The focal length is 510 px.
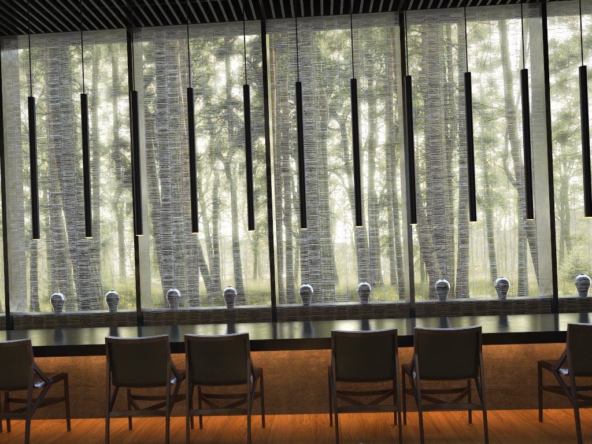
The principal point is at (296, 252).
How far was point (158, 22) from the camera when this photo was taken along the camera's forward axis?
18.5 ft

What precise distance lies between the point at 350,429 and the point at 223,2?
4578mm

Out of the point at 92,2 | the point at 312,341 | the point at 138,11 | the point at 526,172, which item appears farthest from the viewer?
the point at 138,11

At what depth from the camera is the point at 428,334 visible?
350 centimetres

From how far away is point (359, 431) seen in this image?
388 centimetres

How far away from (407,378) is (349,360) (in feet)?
3.17

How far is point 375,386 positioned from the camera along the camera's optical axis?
4324 mm

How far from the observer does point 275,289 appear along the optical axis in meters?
5.58

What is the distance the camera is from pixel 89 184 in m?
4.49

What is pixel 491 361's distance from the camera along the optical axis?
4.27m

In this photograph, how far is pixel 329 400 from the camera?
401cm

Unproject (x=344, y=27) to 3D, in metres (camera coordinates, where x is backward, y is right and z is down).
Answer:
(-5.60, 0.53, -2.46)

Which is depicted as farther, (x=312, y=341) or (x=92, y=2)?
(x=92, y=2)

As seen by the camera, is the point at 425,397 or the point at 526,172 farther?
the point at 526,172

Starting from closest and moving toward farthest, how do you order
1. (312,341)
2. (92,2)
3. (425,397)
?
1. (425,397)
2. (312,341)
3. (92,2)

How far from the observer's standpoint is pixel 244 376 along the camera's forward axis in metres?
3.65

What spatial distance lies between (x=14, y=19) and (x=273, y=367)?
15.1 feet

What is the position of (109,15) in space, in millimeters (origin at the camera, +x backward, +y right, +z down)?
(-5442, -1982, -2520)

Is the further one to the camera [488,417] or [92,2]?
[92,2]

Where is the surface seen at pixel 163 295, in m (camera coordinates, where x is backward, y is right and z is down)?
(-5.71, -1.48, 0.48)

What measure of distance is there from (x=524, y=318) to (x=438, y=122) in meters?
14.9

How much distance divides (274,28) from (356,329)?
3.46m

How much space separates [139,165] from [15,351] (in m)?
1.79
